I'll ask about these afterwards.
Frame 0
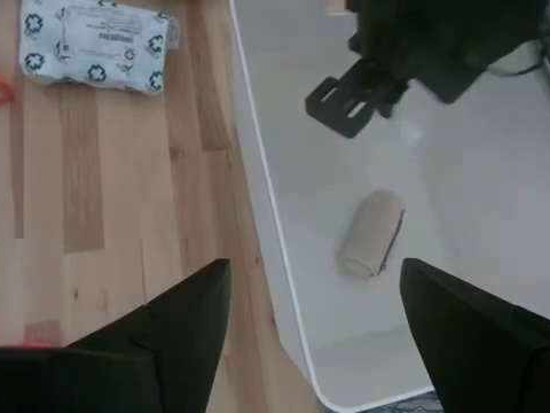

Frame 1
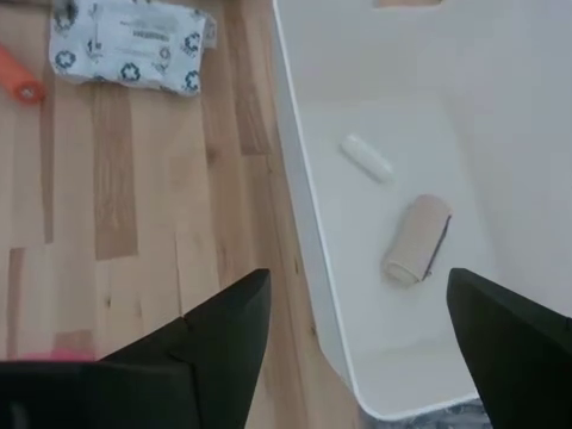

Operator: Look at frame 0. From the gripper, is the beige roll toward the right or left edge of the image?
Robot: Right.
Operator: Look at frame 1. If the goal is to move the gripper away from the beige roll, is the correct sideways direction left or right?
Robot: Left.
